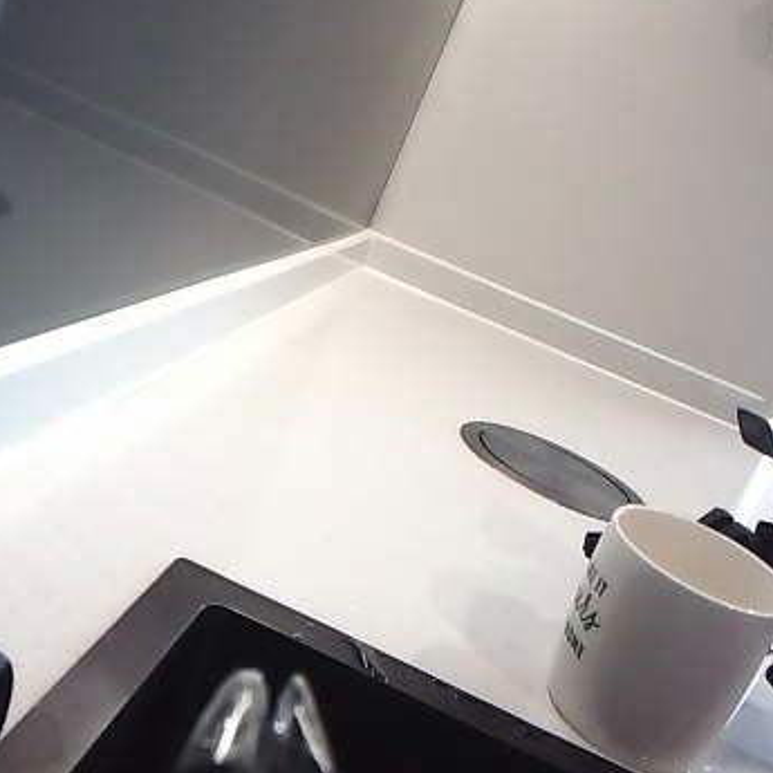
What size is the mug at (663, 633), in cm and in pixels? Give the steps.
Actual span ≈ 12.1 cm
Endpoints: (599, 747), (719, 534)
Apparent span = √((719 - 599)² + (747 - 534)²) = 244 px
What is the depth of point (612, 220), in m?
1.303
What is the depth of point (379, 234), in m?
1.363
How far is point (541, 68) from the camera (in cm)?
129.1
